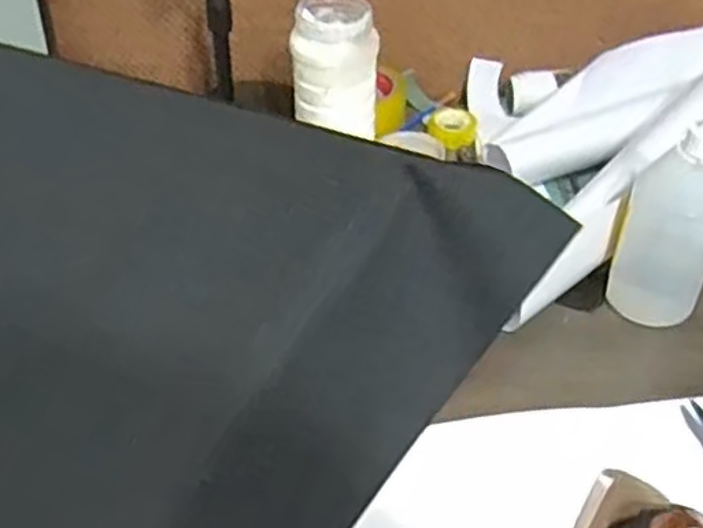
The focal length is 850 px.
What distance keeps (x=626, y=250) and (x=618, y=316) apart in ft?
0.206

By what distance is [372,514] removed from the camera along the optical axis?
1.687ft

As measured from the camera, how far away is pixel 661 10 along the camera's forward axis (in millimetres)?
937

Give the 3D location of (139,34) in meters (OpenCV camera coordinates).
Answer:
(-0.228, -0.246, 0.931)

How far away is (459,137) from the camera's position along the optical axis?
90.8cm

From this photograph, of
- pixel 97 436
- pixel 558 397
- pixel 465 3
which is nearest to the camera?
pixel 97 436

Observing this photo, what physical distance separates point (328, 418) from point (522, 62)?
2.685 feet

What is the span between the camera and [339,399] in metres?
0.227

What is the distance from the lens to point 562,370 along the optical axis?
27.37 inches

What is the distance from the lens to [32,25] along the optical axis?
867 mm

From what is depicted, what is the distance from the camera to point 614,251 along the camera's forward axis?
701 millimetres

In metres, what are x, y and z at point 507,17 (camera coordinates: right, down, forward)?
(0.174, -0.274, 0.947)

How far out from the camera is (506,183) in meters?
0.232

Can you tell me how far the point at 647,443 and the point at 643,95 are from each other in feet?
1.243

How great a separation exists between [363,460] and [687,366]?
0.540 m

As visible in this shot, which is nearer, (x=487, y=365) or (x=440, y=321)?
(x=440, y=321)

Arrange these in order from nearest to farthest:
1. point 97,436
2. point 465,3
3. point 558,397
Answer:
point 97,436 < point 558,397 < point 465,3

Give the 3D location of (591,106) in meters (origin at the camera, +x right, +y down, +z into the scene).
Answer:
(0.235, -0.154, 0.829)

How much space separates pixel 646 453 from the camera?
0.594 metres

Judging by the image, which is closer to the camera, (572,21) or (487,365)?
(487,365)

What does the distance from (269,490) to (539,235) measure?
0.098m

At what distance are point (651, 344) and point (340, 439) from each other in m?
0.542

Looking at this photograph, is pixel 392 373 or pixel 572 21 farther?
pixel 572 21
